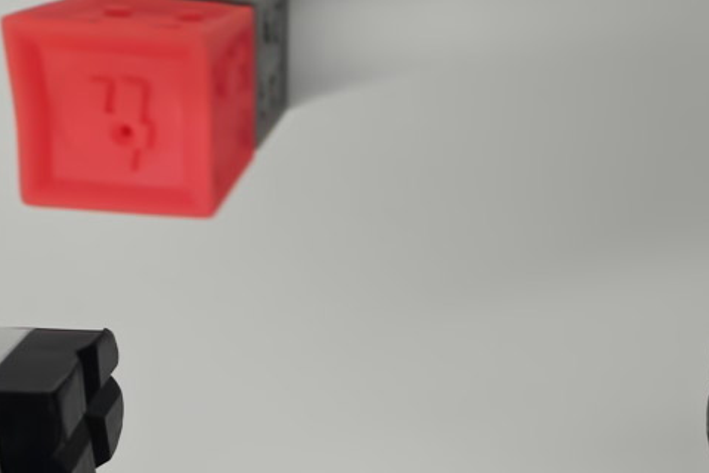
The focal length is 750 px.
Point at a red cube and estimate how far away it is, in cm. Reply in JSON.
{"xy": [135, 86], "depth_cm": 20.3}
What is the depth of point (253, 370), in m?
0.349
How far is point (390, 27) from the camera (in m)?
0.300
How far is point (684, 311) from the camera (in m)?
0.335
